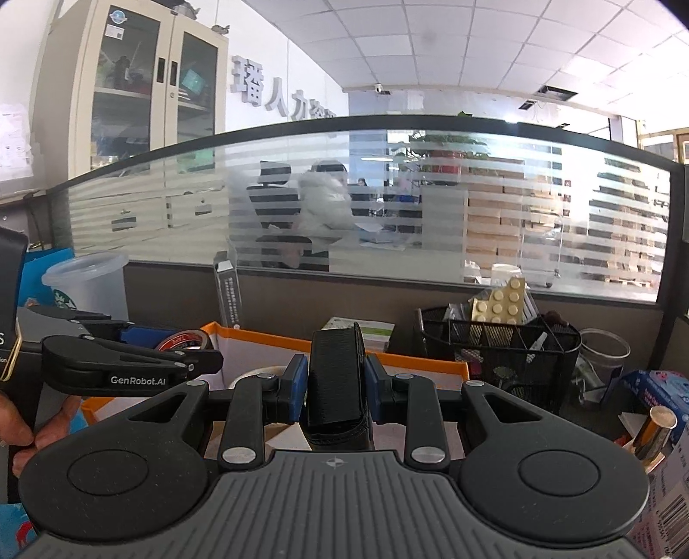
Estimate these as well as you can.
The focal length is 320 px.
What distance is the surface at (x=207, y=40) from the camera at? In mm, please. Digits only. 1063
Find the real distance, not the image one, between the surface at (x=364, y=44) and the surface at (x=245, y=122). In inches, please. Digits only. 70.2
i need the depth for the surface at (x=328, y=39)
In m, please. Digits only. 2.599
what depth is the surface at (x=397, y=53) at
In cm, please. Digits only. 288.6
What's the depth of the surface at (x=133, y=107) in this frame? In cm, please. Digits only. 83.3
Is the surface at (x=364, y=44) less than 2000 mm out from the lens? Nope.
